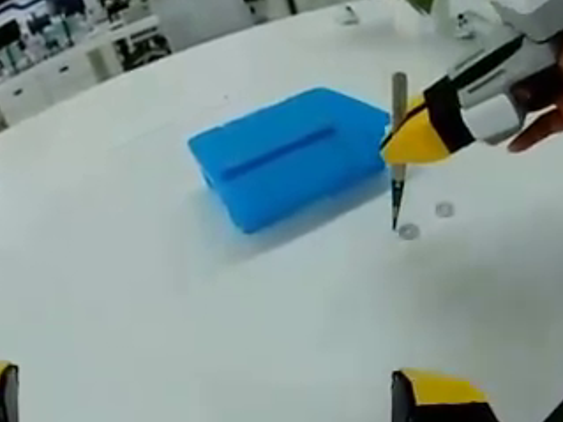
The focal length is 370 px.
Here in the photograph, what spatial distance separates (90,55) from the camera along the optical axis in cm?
236.3

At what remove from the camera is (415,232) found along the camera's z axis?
0.280m

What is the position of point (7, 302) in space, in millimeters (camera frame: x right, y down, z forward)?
(-266, 98, 291)

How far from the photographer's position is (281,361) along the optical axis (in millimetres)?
217

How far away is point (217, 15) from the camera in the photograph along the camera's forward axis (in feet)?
5.295

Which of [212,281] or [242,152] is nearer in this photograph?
[212,281]

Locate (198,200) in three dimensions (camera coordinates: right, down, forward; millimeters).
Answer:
(-83, -10, 371)

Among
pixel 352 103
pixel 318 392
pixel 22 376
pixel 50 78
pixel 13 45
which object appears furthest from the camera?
pixel 13 45

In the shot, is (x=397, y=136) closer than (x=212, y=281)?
Yes

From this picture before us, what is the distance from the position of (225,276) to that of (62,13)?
5353mm

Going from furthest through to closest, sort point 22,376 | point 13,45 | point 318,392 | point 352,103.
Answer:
point 13,45 > point 352,103 > point 22,376 > point 318,392

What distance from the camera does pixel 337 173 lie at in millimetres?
325

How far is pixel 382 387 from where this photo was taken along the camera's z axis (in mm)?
191

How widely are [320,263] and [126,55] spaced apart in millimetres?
4542

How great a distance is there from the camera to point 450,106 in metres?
0.195

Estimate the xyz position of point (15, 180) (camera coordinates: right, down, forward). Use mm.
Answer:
(-460, -48, 528)

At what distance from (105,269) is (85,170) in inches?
9.74

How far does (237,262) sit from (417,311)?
5.63 inches

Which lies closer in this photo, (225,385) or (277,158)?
(225,385)

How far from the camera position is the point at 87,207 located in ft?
1.325

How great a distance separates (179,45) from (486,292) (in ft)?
5.522

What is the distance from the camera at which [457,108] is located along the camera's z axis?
0.192 meters

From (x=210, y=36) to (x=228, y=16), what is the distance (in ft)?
0.470
